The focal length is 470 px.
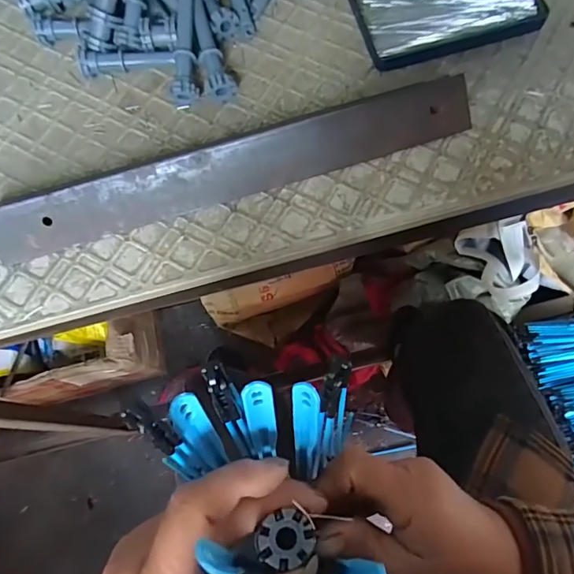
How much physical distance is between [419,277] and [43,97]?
74.7 centimetres

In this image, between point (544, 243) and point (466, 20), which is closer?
point (466, 20)

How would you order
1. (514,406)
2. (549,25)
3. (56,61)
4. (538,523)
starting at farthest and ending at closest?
(514,406) → (56,61) → (549,25) → (538,523)

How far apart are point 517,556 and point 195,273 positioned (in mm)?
239

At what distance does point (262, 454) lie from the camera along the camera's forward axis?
0.216 meters

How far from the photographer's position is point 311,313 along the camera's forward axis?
40.38 inches

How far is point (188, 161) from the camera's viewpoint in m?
0.303

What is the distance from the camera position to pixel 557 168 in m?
0.301

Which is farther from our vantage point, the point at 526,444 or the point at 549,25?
the point at 526,444

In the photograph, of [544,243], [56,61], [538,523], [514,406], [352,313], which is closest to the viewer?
[538,523]

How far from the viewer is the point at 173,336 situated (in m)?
1.090

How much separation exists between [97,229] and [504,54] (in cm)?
30.9

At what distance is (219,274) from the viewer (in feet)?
1.001

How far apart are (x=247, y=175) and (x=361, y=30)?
149 mm

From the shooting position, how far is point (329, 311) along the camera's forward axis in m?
1.006

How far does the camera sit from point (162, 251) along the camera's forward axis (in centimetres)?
31.1

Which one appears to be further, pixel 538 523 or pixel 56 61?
pixel 56 61

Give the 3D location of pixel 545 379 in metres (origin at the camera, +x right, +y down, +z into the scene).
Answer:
(0.461, 0.166, 0.801)

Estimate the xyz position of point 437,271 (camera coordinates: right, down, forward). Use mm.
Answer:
(297, -30, 909)

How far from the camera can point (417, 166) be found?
31.2 cm

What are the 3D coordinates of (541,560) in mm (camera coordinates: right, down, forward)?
(127, 137, 221)

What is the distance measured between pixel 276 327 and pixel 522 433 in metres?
0.677

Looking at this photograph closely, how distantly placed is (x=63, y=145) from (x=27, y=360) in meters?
0.690
